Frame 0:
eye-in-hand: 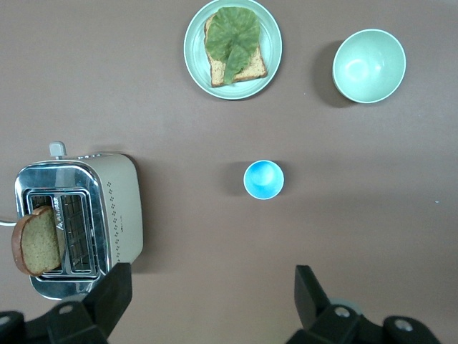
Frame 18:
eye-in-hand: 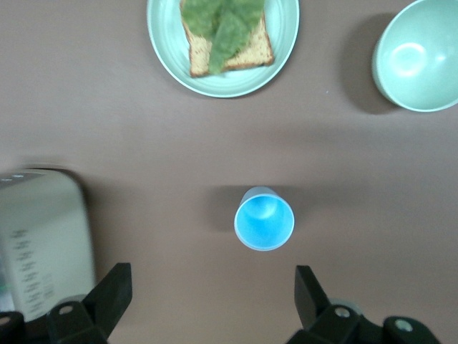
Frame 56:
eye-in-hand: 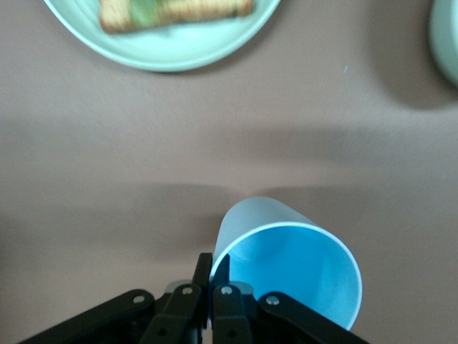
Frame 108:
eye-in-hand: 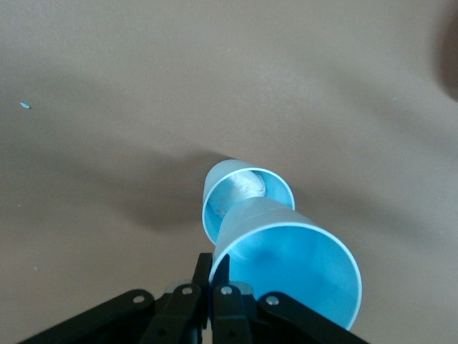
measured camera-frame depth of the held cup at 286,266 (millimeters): 201
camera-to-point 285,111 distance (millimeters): 288
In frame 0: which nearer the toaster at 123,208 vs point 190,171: toaster at 123,208
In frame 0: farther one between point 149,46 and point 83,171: point 149,46
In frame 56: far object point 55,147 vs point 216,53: point 55,147
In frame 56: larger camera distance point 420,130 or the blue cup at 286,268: point 420,130
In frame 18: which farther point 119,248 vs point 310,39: point 119,248
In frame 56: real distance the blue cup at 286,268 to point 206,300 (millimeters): 93
